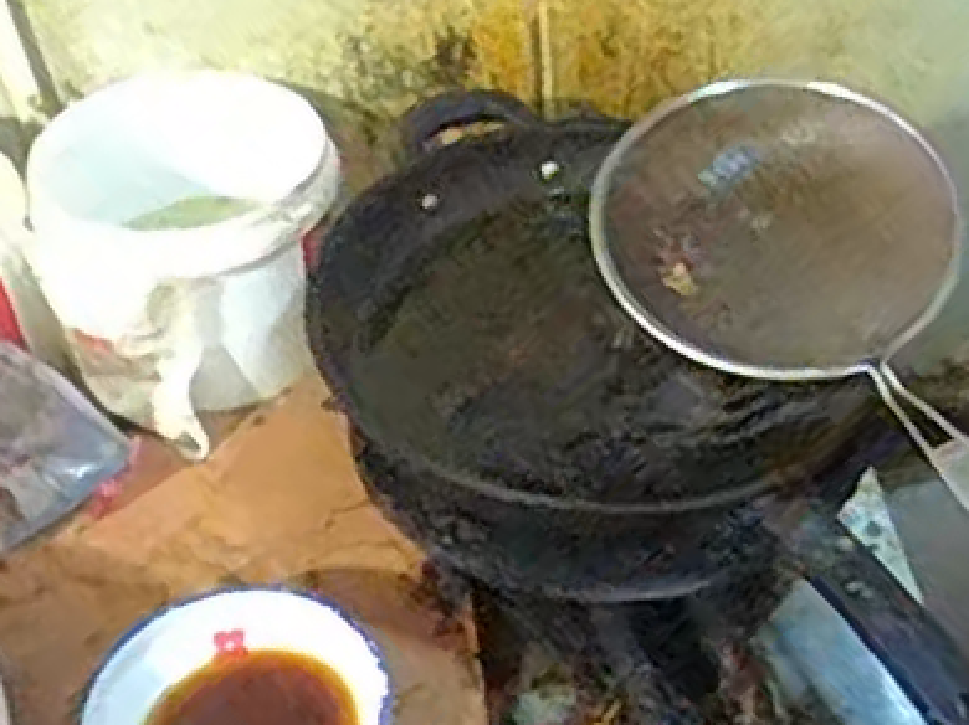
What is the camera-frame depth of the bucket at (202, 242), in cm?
96.0
